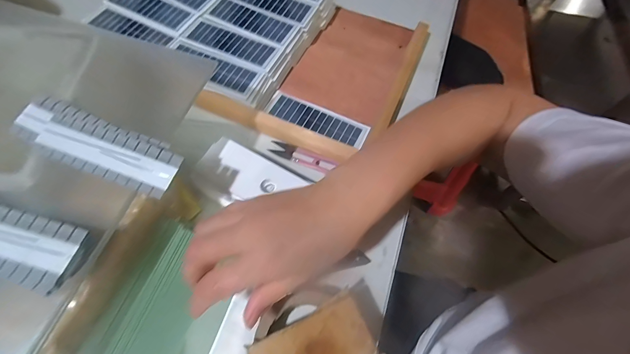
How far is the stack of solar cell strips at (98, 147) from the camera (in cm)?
26.2
